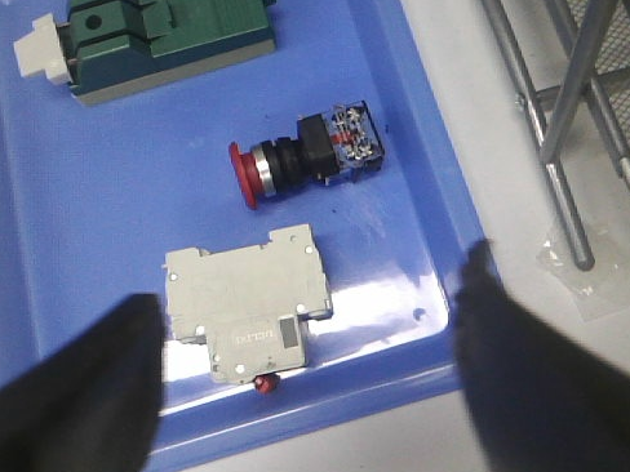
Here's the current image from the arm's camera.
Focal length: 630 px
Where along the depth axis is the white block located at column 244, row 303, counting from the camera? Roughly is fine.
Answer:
306 millimeters
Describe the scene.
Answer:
A few electrical parts lie spread out in a shallow container, seen from above. There is a dark green device at the top, a red-headed push button in the middle and a pale grey module below it. Metal bars stand to the right, and dark blurred shapes show at the lower left and right.
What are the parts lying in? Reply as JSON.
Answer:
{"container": "shallow tray", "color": "blue"}
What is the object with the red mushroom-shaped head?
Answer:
It looks like an emergency stop push button with a black body and a contact block at the back.
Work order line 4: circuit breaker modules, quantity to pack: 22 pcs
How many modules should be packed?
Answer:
22 pcs
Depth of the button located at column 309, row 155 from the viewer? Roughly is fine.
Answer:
324 millimeters
